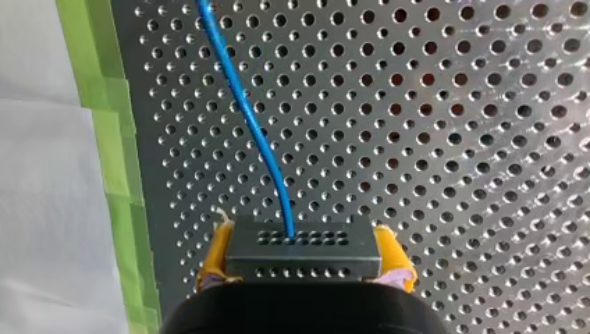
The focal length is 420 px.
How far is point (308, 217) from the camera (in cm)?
34.7
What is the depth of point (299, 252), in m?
0.118
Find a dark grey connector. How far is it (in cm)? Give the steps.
Position in the image: (302, 245)
Edges: (228, 249), (377, 249)
Span in the image = 377 − 228 = 149 px
Actual span ≈ 4.3 cm
Distance = focal length × actual span / span in the image = 420 × 4.3 / 149 = 12.1 cm
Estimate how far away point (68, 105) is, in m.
0.368
